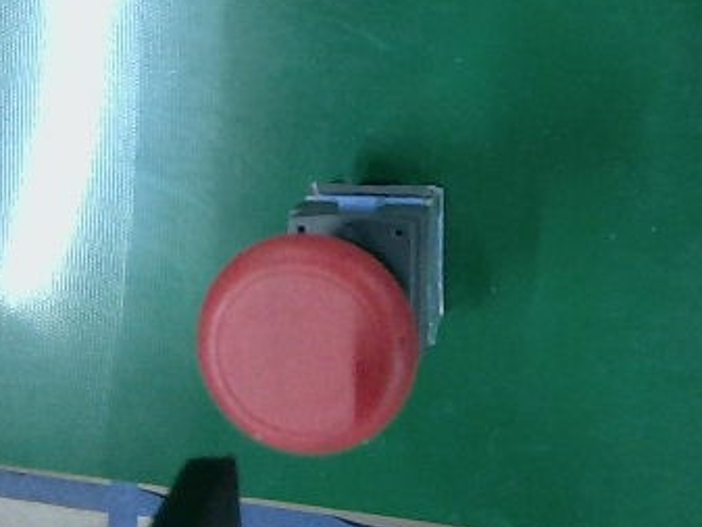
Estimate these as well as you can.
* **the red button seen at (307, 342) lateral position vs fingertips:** left by 37 millimeters
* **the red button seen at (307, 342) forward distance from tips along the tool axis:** 8 millimeters
